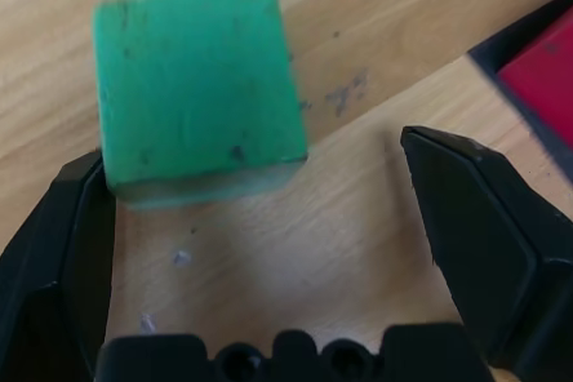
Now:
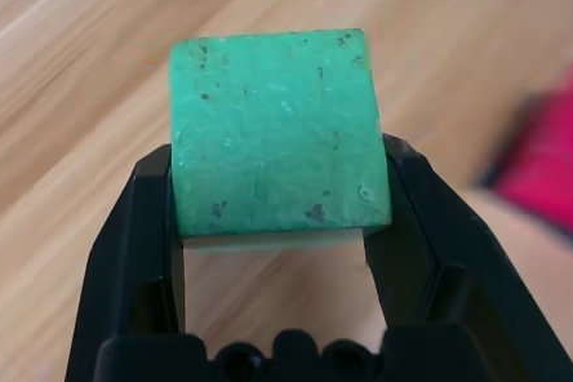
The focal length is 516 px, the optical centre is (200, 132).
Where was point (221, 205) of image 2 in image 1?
moved
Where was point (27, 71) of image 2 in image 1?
out of view
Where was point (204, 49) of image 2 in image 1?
moved
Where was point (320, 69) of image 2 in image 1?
moved
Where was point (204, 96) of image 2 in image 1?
moved
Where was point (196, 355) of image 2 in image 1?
on the gripper
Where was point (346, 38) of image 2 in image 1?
moved
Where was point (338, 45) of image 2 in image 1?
moved
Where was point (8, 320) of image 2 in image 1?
out of view
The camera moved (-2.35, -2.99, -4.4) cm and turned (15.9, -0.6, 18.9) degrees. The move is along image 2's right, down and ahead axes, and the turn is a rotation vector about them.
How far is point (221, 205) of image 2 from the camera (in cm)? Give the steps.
Same point in image 1: it moved, so can't triangulate
Estimated depth ≈ 10.3 cm
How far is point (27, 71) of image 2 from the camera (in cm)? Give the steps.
Same point in image 1: out of view, so can't triangulate
Estimated depth ≈ 26.6 cm
